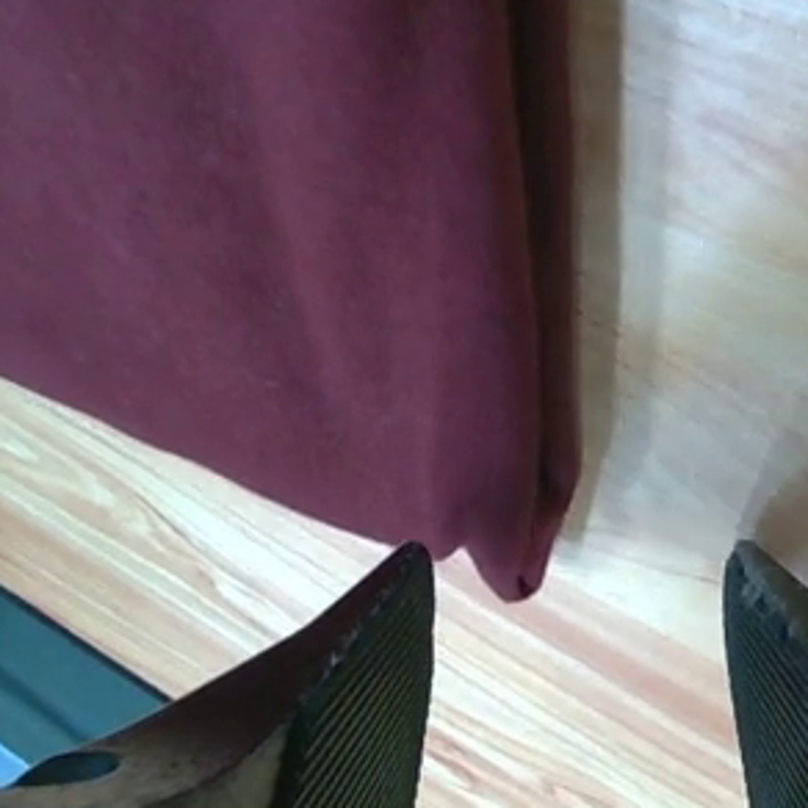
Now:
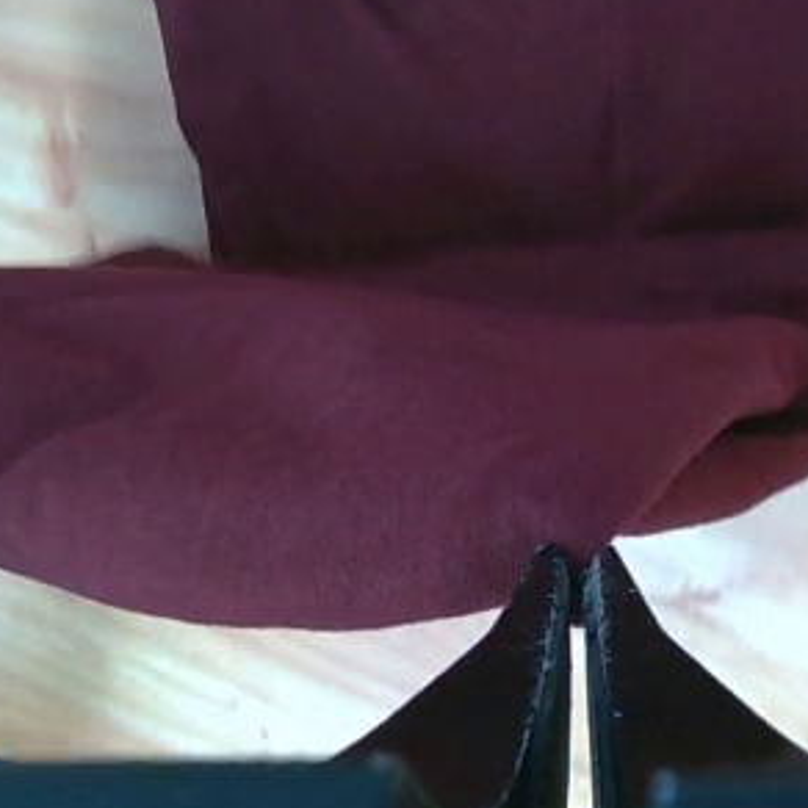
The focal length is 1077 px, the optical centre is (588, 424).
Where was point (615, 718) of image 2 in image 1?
on the gripper
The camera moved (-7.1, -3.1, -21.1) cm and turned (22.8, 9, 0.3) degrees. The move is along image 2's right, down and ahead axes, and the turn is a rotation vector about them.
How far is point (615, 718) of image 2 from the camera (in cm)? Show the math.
Match in image 1: it moves with the camera, so can't triangulate
Depth by eye ≈ 8.7 cm
